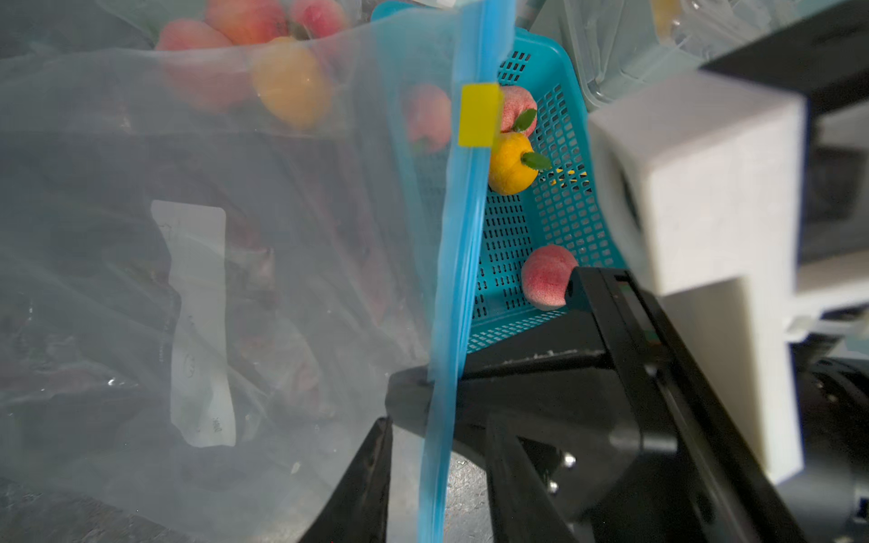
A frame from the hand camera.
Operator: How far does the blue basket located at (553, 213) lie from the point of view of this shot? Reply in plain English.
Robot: It's roughly 42.5 cm from the lens.
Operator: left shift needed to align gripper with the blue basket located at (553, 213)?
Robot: nope
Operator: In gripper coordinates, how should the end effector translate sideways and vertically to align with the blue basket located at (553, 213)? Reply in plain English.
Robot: Move the gripper 16.1 cm right and 4.6 cm down.
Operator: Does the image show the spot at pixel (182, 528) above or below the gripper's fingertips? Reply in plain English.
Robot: The spot at pixel (182, 528) appears below the gripper's fingertips in the image.
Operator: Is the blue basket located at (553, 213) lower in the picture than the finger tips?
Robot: Nope.
